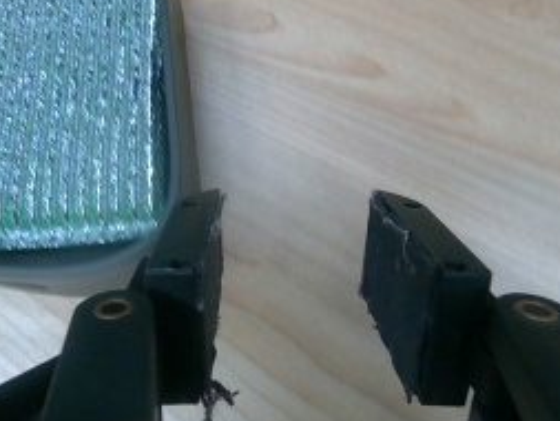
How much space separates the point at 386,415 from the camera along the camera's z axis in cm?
15.9

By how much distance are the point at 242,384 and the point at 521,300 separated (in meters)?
0.109

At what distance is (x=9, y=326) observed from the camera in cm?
16.8

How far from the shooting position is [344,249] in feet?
0.578

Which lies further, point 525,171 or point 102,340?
point 525,171

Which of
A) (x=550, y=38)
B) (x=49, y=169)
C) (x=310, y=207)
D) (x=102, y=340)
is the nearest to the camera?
(x=102, y=340)

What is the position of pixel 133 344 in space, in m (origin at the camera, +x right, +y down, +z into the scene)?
(-0.020, 0.018, 0.063)

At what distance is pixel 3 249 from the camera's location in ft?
0.521

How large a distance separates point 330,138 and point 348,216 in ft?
0.106

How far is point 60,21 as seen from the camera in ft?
0.590

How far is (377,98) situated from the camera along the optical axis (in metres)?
0.196

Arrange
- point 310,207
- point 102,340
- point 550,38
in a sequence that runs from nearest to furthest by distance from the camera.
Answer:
point 102,340
point 310,207
point 550,38

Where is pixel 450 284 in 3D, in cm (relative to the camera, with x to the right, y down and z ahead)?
(2.6, 1.1, 7.6)

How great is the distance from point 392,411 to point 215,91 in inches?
5.36

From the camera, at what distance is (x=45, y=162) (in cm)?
16.0

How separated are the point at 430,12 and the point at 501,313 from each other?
0.171 m

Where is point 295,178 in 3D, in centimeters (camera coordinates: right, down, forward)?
(0.6, -1.2, 18.5)

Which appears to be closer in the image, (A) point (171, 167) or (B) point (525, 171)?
(A) point (171, 167)

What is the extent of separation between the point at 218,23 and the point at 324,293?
0.125 m

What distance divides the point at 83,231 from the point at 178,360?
0.092 m

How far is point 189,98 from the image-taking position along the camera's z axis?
0.192 m

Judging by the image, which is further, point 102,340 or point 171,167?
point 171,167

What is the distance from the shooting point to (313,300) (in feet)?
0.560
